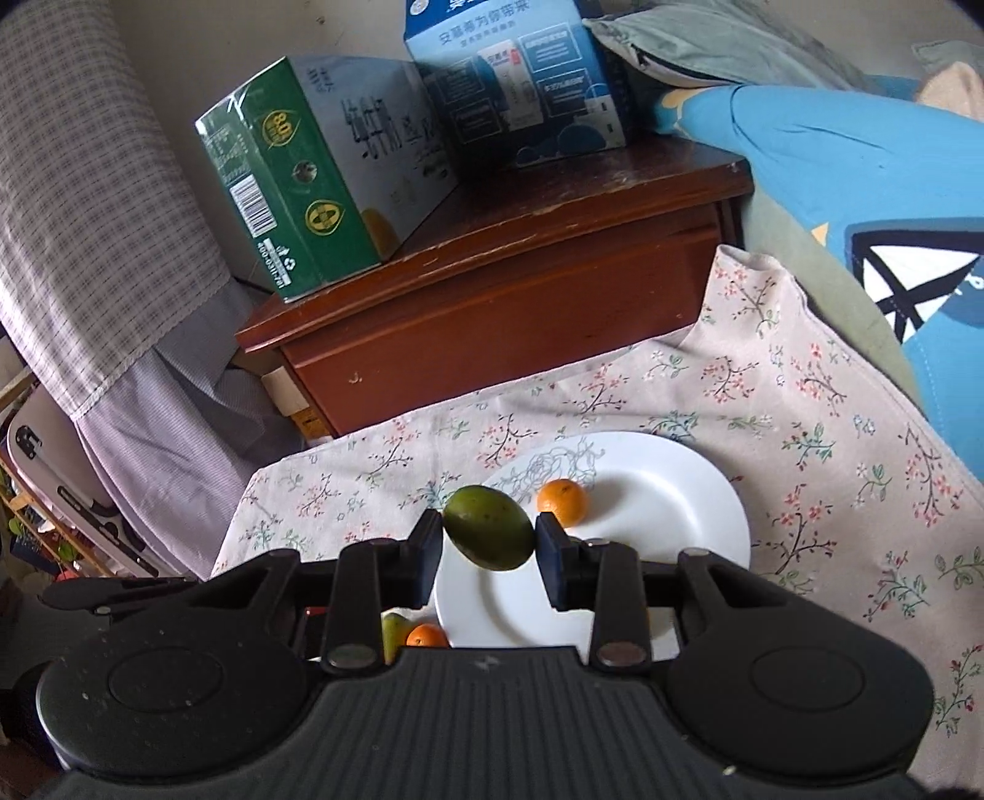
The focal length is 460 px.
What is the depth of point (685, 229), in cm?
33.0
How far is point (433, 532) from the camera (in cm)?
12.1
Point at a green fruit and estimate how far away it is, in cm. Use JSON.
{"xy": [489, 536], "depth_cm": 13.6}
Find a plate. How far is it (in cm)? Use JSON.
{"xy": [677, 493], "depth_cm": 28.0}
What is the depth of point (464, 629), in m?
0.255
